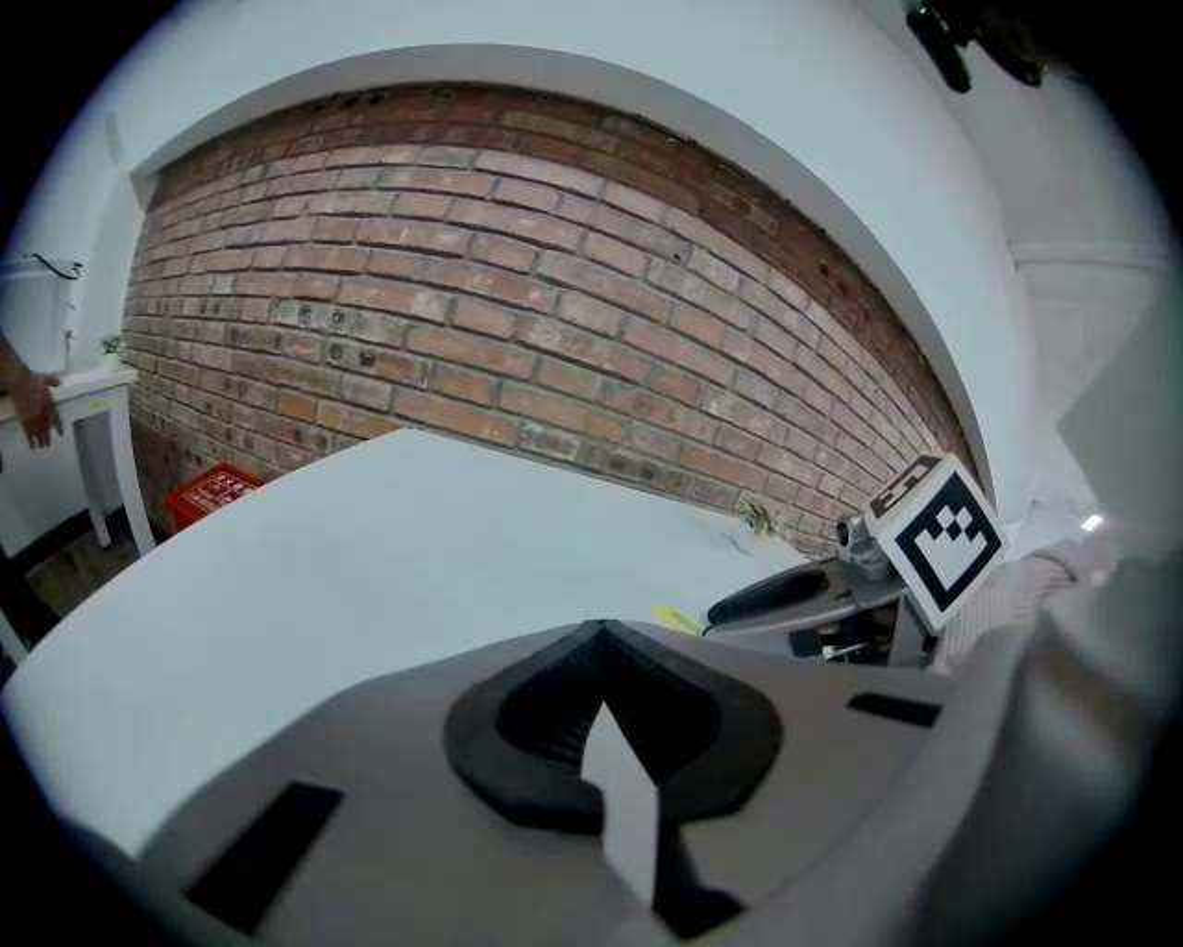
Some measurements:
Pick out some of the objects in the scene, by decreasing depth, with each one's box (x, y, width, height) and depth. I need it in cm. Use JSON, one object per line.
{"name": "small green plant", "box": [739, 498, 41, 40], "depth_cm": 39.4}
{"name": "yellow object", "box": [654, 605, 48, 31], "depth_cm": 22.3}

